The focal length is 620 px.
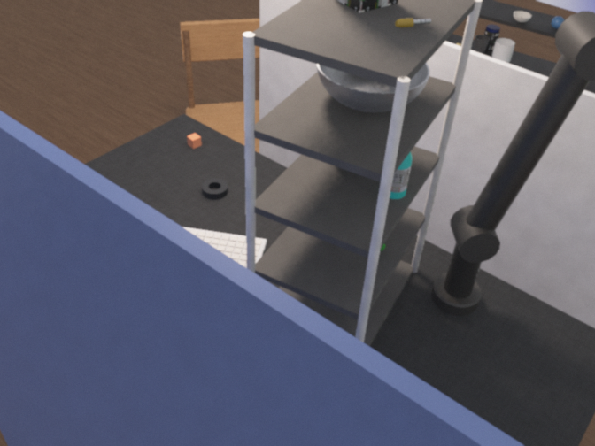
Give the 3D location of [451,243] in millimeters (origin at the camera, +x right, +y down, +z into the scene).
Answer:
(479, 65, 1919)

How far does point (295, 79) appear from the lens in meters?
2.001

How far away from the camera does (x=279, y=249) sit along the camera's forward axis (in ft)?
3.942

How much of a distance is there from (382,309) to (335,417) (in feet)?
2.514

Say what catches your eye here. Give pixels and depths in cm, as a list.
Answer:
- plug (410,22): 89.4 cm

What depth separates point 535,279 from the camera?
1777mm

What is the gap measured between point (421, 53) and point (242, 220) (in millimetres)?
774

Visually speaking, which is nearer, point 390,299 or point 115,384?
point 115,384

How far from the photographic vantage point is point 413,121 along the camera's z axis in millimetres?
996

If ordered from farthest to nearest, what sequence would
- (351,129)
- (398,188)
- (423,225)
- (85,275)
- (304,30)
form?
(423,225) > (398,188) > (351,129) > (304,30) > (85,275)

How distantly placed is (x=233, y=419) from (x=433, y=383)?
592 mm

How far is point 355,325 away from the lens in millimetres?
1262

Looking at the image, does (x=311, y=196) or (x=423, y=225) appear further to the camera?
(x=423, y=225)

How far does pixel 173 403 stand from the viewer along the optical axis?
0.795m

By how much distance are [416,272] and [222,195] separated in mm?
523

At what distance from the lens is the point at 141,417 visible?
0.912 meters

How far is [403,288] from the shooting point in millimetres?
1363

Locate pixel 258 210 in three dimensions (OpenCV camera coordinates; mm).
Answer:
(-67, -22, 1057)
